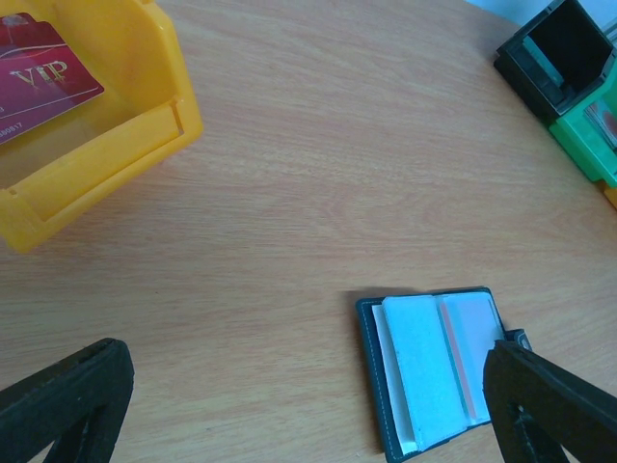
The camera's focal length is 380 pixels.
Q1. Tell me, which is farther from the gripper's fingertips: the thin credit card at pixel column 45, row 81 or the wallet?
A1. The thin credit card

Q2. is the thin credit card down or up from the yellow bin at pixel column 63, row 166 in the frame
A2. Up

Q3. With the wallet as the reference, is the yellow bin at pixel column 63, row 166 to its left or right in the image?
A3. Left

